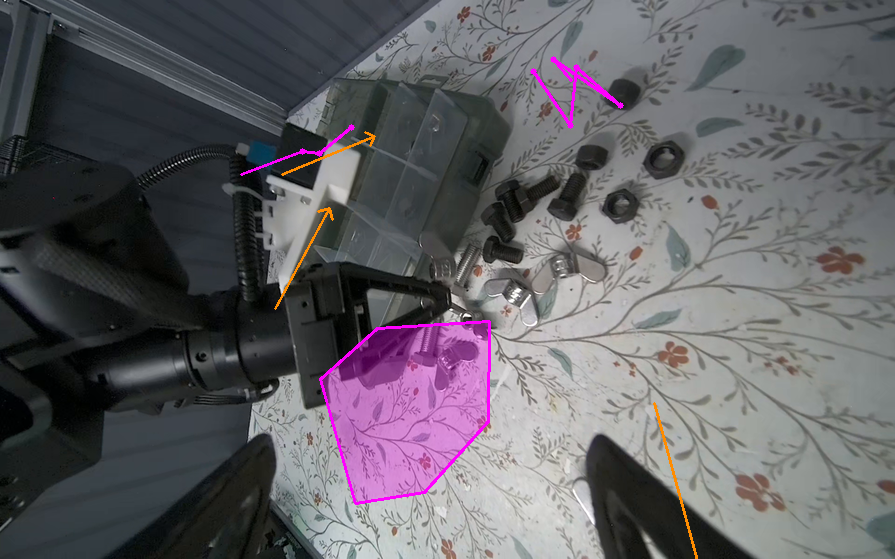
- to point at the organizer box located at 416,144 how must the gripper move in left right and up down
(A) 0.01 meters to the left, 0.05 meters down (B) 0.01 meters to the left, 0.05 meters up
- (B) 0.01 meters to the left, 0.05 meters up
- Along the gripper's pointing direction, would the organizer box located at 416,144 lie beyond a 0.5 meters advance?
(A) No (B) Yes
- (A) No
